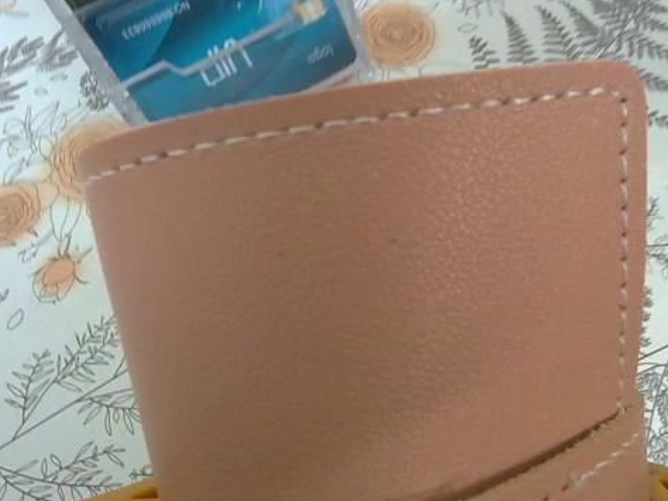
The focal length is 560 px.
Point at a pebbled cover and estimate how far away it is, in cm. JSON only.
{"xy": [376, 284], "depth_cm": 5.2}
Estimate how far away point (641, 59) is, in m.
0.265
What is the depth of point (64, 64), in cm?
25.7
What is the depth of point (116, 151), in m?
0.054
